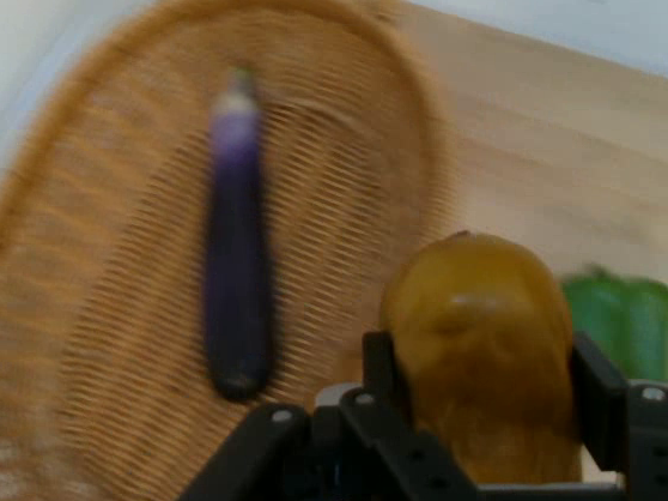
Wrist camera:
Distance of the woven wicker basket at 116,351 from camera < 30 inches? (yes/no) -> yes
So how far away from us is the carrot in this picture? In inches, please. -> no carrot in this image
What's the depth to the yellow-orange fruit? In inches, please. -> 6.3 inches
